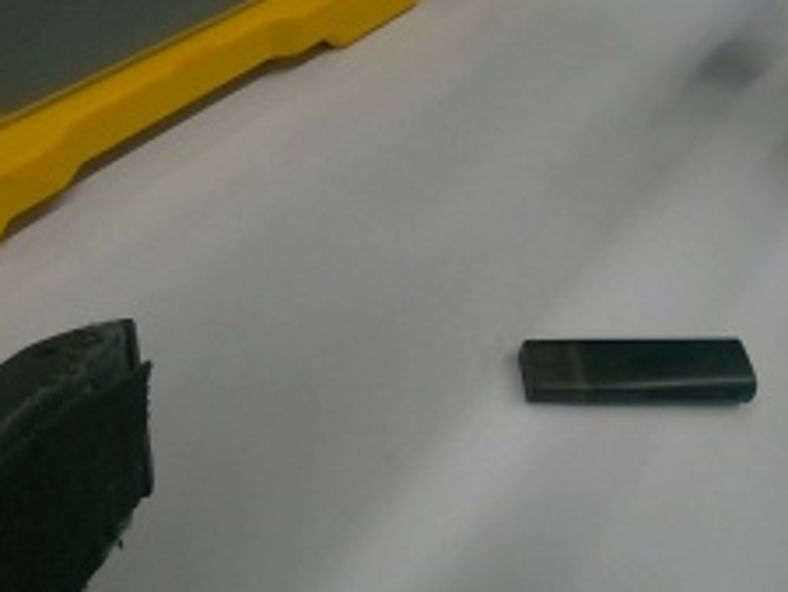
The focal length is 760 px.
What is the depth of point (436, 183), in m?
0.243
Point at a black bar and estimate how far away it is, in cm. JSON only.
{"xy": [639, 369], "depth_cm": 19.7}
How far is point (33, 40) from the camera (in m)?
0.184
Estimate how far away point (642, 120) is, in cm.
28.3
